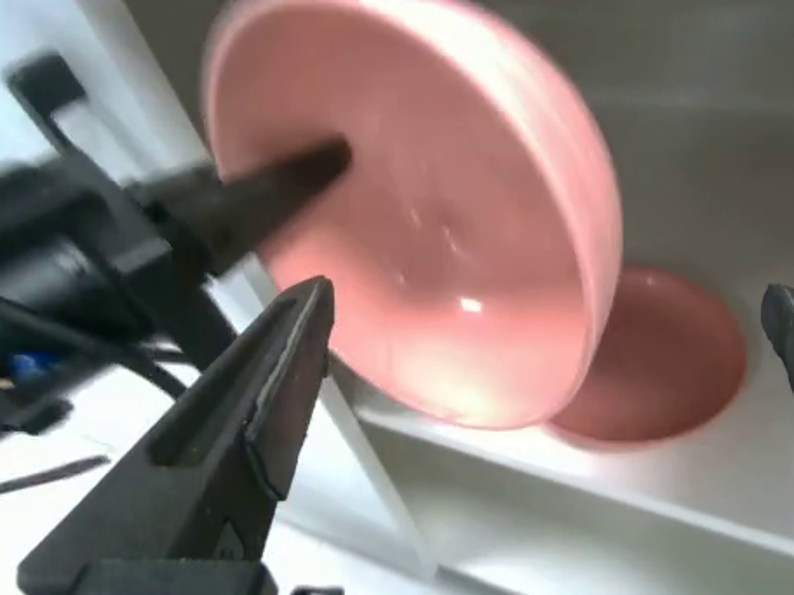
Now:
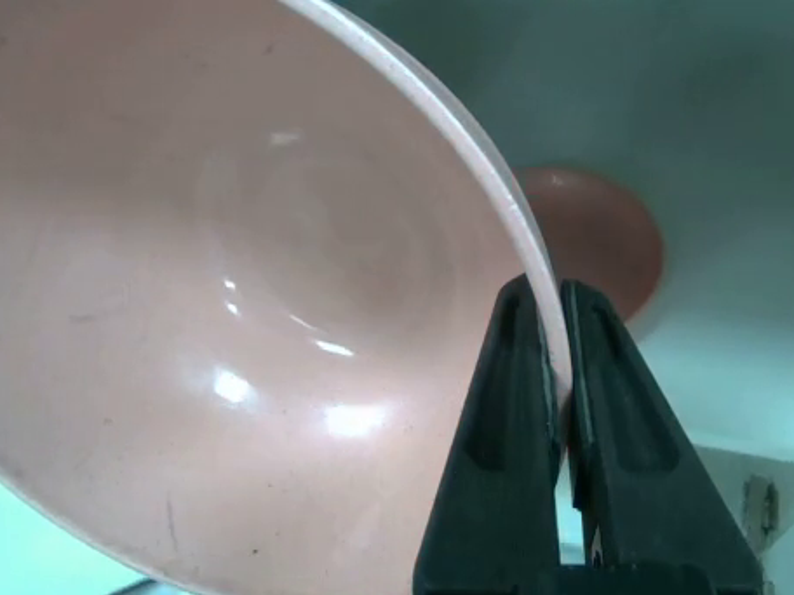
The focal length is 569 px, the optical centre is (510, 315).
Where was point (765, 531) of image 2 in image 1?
out of view
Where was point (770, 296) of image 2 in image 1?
out of view
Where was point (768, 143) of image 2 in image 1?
out of view
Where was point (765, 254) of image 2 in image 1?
out of view
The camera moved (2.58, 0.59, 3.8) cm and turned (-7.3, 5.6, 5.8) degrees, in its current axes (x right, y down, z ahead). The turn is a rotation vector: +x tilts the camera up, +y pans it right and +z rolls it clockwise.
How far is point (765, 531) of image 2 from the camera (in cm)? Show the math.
In image 1: out of view, so can't triangulate
Estimated depth ≈ 43.8 cm
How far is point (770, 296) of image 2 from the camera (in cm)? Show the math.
In image 1: out of view, so can't triangulate
Estimated depth ≈ 37.7 cm
